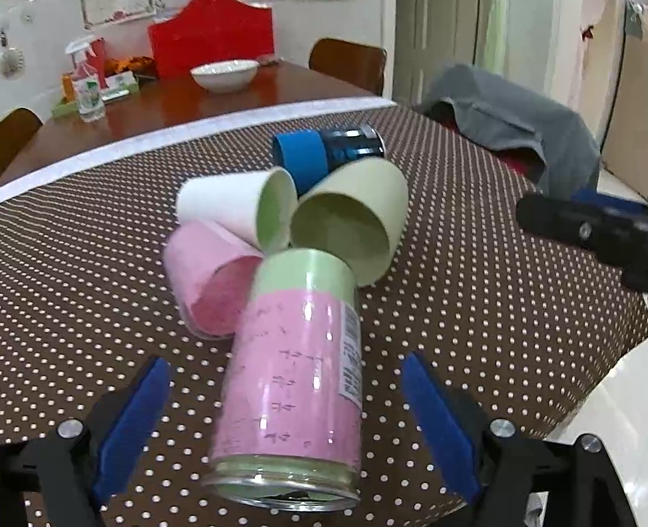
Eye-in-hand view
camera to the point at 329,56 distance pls about 107.3 centimetres
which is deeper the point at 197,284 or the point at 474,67 the point at 474,67
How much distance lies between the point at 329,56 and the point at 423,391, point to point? about 124.1 centimetres
